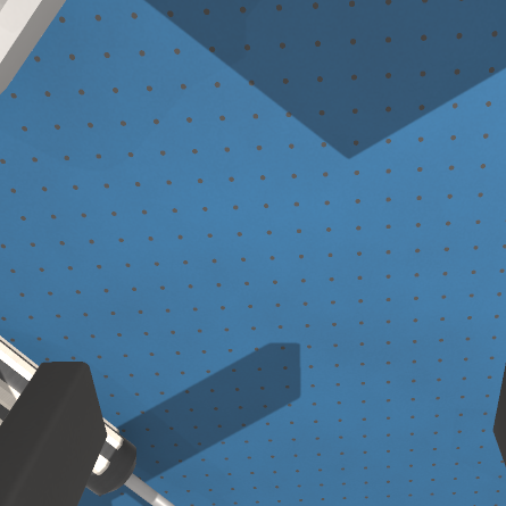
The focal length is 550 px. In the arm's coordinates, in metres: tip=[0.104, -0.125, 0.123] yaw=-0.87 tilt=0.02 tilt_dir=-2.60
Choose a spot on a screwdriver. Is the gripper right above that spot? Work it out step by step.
Screwdriver: at (3, 384)
Going straight down, the gripper lands at: (306, 270)
Error right in the picture ≈ -0.084 m
Error up in the picture ≈ -0.028 m
Picture right, in the arm's axes = (cos(yaw), sin(yaw)) = (cos(-0.87), sin(-0.87)) = (0.645, -0.764)
Picture up, in the arm's axes = (-sin(yaw), cos(yaw)) = (0.764, 0.645)
Move = error right × picture right + error up × picture up = -0.084 × (0.645, -0.764) + (-0.028) × (0.764, 0.645) = (-0.076, 0.046) m
Goal = tip + move = (0.104, -0.125) + (-0.076, 0.046) = (0.028, -0.079) m
Distance to move = √((-0.076)² + 0.046²) = 0.089 m
Lined up (within 0.02 m)? 0.089 ≥ 0.02, so no
